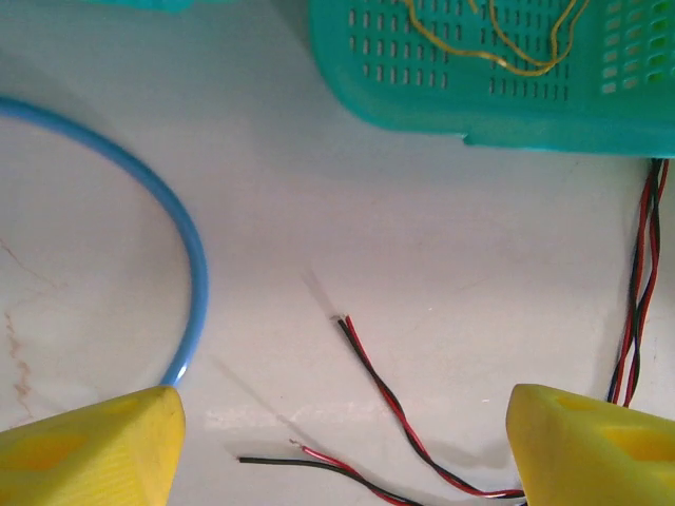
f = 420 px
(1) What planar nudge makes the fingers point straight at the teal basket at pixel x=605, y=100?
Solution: 7.1 in right; 1.7 in up
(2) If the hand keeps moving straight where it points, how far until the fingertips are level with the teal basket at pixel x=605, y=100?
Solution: 9.1 in
